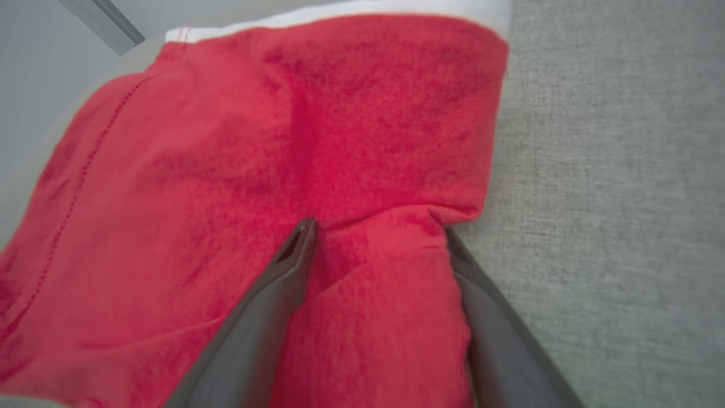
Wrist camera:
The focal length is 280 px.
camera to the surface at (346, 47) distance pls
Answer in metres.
roughly 0.085 metres
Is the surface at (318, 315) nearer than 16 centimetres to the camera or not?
yes
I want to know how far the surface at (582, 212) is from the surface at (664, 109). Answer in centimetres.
roughly 5.2 centimetres
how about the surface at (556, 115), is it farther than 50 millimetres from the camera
yes
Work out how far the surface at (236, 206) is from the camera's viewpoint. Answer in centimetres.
roughly 9.9 centimetres
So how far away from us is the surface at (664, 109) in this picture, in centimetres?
roughly 9.2 centimetres
